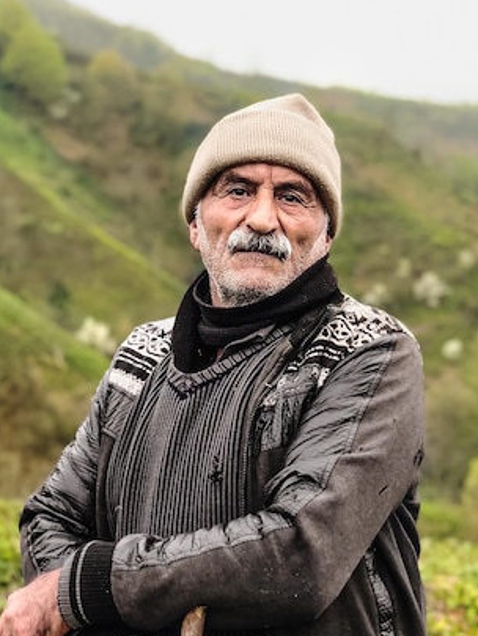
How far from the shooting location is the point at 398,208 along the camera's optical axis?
75.0 m

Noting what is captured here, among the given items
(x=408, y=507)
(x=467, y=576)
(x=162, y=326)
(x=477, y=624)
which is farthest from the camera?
(x=467, y=576)

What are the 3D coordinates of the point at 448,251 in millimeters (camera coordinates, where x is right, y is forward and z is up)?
(17609, 70507, 5594)

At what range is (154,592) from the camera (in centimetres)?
167

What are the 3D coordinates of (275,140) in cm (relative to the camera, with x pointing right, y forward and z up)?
(9, 215, 45)

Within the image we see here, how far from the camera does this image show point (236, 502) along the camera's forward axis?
6.21 ft

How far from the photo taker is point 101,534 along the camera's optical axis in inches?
86.5

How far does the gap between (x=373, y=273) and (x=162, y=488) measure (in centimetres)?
6720

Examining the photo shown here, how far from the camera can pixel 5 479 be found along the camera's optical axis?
31.3 metres

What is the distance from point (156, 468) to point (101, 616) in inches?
15.3

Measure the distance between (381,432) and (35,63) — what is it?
82.3m

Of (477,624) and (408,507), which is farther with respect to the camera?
(477,624)

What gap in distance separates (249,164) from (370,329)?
0.56m

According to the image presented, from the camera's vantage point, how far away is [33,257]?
2192 inches

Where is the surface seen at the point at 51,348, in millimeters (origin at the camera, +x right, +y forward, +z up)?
(-8742, 38443, -1426)

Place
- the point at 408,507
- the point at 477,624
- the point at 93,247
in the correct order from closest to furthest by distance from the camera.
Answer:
the point at 408,507 < the point at 477,624 < the point at 93,247

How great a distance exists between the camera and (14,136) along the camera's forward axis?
73.5 metres

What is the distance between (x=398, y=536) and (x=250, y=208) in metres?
0.89

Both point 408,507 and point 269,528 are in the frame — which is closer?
point 269,528

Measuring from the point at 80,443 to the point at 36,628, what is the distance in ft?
1.85

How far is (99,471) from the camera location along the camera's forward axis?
218 centimetres

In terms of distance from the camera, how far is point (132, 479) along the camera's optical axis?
2.08m

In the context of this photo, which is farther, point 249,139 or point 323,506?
point 249,139
